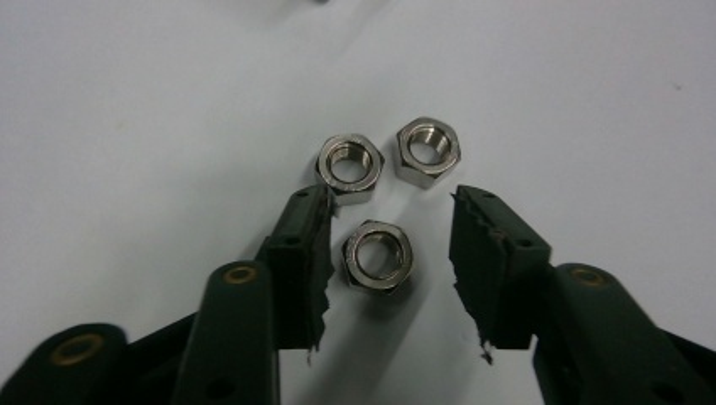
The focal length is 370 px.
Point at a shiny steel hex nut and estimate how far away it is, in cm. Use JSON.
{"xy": [377, 232], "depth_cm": 11.6}
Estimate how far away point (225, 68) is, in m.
0.142
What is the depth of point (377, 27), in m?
0.152
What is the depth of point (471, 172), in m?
0.134
